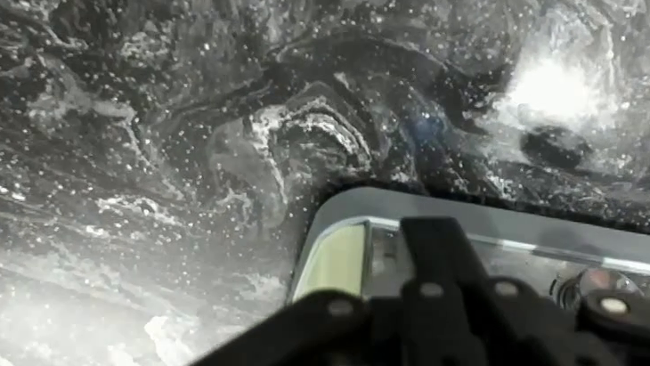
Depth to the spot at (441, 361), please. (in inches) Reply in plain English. Its depth is about 3.9 inches.
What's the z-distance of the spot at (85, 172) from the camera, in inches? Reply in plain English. That's 11.8 inches.
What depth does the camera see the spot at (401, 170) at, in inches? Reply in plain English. Somewhere near 11.1 inches.
